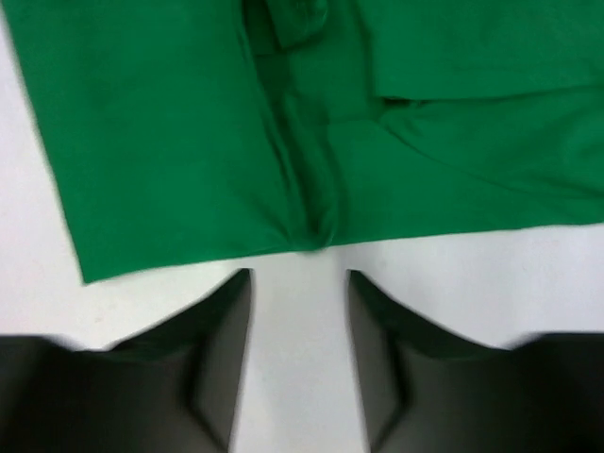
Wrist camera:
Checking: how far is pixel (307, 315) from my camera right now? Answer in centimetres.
approximately 26.1 cm
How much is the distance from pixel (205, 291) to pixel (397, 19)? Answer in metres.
approximately 0.209 m
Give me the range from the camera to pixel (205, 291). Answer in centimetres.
approximately 25.9 cm
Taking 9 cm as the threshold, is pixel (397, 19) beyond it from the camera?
yes
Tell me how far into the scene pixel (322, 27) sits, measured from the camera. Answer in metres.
approximately 0.210 m
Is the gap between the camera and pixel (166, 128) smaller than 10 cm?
no
